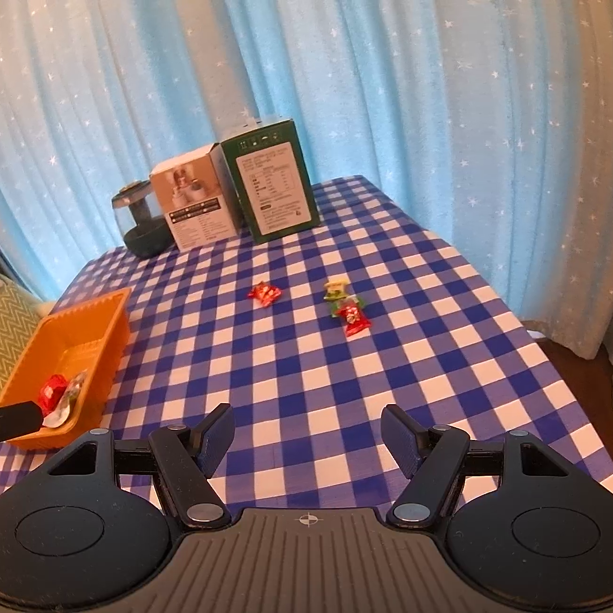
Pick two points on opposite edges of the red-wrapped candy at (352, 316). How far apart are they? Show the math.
Real span ≈ 3.8 cm
Endpoints: (345, 302), (359, 331)
Span in the image = √((359 - 345)² + (331 - 302)²) = 32 px
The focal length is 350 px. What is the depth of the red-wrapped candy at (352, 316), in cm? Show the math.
Depth = focal length · real span / span in the image = 350 · 3.8 / 32 = 41.6 cm
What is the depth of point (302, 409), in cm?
34.5
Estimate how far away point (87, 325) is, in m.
0.52
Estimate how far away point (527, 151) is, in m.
0.72
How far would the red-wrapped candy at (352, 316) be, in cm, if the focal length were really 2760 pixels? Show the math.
Depth = focal length · real span / span in the image = 2760 · 3.8 / 32 = 327.8 cm
